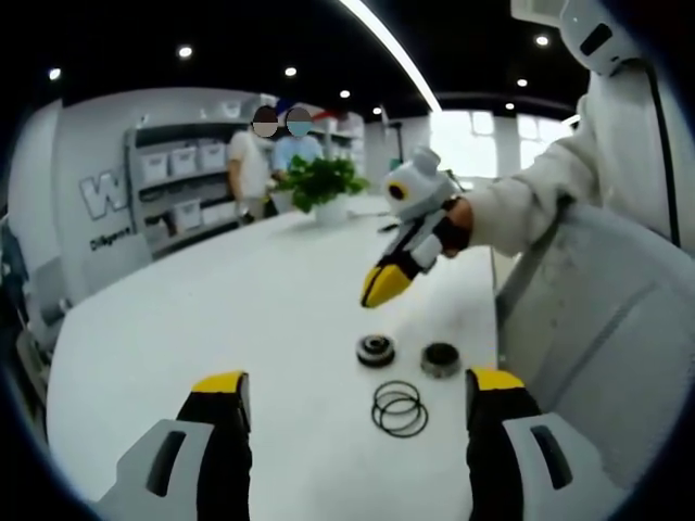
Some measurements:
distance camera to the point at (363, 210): 48.4 in
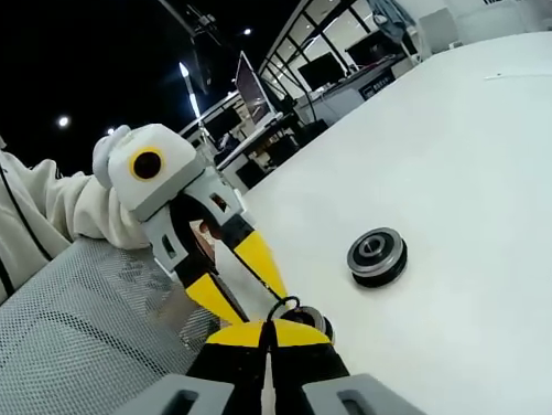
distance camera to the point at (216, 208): 6.7 in
